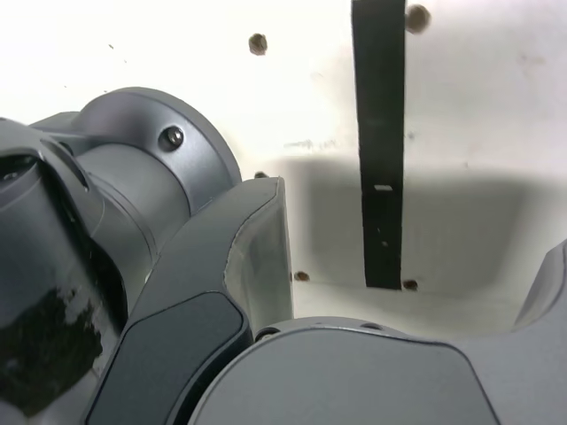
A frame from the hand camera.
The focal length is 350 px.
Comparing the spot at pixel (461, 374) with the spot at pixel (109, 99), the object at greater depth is the spot at pixel (109, 99).
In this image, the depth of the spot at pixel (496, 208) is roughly 6.2 inches.
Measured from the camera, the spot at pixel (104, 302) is 5.3 inches away.
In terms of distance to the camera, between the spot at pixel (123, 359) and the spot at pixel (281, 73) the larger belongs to the spot at pixel (281, 73).
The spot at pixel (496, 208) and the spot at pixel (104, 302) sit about 6.9 inches from each other.
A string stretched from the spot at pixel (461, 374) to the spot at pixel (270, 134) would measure 5.4 inches.
